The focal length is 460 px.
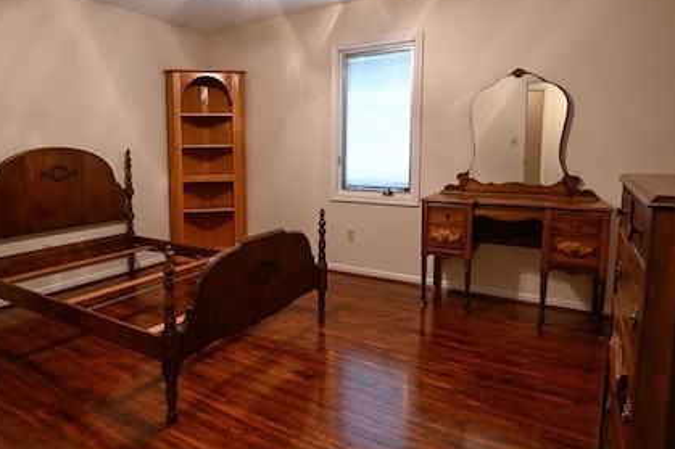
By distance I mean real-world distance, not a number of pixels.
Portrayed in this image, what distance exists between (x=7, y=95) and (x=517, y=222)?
414 centimetres

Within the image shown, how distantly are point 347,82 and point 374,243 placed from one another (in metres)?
1.57

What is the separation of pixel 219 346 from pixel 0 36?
9.44 ft

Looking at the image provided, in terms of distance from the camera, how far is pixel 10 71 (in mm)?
3312

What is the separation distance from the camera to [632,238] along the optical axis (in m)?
1.25

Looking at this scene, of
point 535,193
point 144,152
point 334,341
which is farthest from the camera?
point 144,152

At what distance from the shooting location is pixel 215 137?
15.9 feet

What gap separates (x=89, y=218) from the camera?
3905 millimetres

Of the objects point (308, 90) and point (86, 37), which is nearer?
point (86, 37)

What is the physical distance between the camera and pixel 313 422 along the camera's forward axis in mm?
2166

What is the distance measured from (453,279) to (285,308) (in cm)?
161

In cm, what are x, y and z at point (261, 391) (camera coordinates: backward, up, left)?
(-240, -87, 40)

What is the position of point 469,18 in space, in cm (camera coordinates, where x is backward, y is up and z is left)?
(-375, 168, -106)

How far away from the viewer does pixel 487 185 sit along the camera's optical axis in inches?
151

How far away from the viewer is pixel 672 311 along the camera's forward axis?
91 cm

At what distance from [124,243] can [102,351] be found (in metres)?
1.59

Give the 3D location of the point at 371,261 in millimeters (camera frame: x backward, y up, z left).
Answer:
(-4459, -347, -306)

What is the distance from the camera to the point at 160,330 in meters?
2.31

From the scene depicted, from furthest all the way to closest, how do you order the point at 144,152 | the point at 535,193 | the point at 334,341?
1. the point at 144,152
2. the point at 535,193
3. the point at 334,341

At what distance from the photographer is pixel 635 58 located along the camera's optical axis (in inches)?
130

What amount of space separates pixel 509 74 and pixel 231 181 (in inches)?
111

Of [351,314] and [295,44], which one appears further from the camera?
[295,44]

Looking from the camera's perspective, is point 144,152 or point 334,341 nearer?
point 334,341
